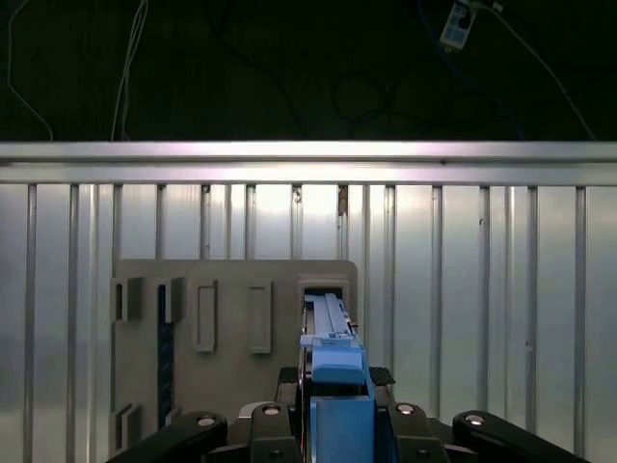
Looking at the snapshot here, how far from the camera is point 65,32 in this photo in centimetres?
123.7

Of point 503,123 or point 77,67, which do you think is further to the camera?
point 77,67

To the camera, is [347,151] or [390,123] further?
[390,123]

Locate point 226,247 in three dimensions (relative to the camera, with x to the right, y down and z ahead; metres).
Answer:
(-0.071, 0.009, 0.334)

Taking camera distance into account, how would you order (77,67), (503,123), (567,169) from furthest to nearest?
1. (77,67)
2. (503,123)
3. (567,169)

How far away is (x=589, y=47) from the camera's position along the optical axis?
1.139 m

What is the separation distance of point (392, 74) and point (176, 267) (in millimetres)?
1053

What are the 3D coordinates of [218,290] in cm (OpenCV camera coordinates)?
(-7.5, 4.5, 32.3)

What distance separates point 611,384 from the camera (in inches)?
12.47

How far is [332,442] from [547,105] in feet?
4.360

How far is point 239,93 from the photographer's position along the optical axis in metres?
1.189

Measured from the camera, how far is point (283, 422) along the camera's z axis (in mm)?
107

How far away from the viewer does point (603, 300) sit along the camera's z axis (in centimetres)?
31.9

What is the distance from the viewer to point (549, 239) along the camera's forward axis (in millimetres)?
322

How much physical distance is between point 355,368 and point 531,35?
4.521 feet

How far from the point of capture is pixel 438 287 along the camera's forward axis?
1.071ft

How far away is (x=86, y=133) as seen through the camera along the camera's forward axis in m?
1.222

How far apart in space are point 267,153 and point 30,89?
1.325 metres

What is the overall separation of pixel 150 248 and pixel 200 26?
44.01 inches

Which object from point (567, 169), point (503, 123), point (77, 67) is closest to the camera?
point (567, 169)

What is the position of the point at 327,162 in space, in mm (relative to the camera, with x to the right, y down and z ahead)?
(18, -65, 333)

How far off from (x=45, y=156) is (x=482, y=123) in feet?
3.768
